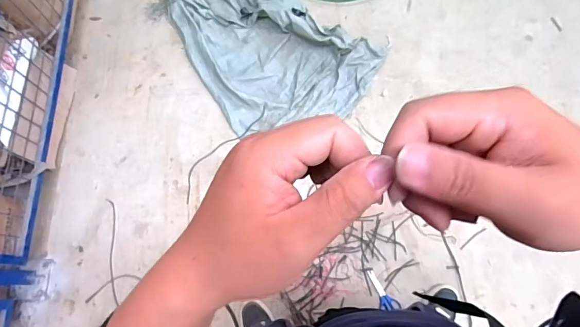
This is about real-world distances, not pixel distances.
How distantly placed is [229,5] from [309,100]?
0.537 metres

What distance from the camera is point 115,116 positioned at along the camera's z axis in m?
1.509

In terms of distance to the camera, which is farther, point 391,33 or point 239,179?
point 391,33

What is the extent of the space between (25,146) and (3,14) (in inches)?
16.65

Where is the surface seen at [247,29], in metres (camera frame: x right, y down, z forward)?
(-0.175, -0.543, 1.605)

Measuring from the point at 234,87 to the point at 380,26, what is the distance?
637mm

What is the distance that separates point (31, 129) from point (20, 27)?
340 mm

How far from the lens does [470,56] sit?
1638 mm

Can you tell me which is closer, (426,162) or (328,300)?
(426,162)

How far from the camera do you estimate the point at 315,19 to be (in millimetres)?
1596

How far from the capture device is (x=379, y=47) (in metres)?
1.577

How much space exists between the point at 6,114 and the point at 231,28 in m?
0.870

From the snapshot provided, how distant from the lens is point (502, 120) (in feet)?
0.578

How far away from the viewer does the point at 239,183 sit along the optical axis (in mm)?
178

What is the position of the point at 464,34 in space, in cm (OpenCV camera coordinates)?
(69.8, -51.8, 163.8)

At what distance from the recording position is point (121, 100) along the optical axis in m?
1.539

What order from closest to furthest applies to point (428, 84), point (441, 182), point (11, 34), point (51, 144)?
point (441, 182)
point (11, 34)
point (51, 144)
point (428, 84)

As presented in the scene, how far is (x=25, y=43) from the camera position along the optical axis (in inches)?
50.45

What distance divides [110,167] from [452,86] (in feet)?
4.406

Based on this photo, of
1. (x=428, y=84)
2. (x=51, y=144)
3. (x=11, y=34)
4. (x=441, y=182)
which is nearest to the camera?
(x=441, y=182)

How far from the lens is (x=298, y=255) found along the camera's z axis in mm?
175

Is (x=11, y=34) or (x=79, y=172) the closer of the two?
(x=11, y=34)

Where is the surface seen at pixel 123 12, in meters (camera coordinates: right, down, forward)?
(-0.714, -0.644, 1.652)
